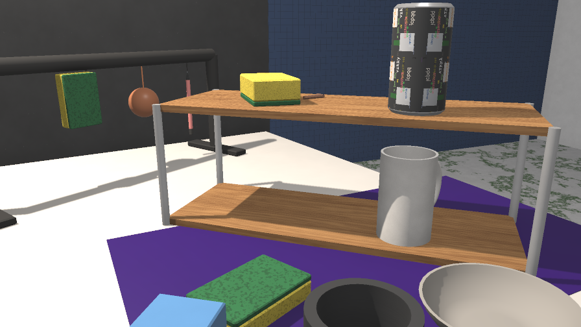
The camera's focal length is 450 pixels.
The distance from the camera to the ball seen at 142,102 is 85.0 centimeters.
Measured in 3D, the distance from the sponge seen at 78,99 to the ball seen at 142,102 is 12.7 centimeters.
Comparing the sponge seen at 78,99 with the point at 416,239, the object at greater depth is the sponge seen at 78,99.
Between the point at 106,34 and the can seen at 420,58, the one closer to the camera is the can seen at 420,58.
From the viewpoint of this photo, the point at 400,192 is 54.2 centimeters away.
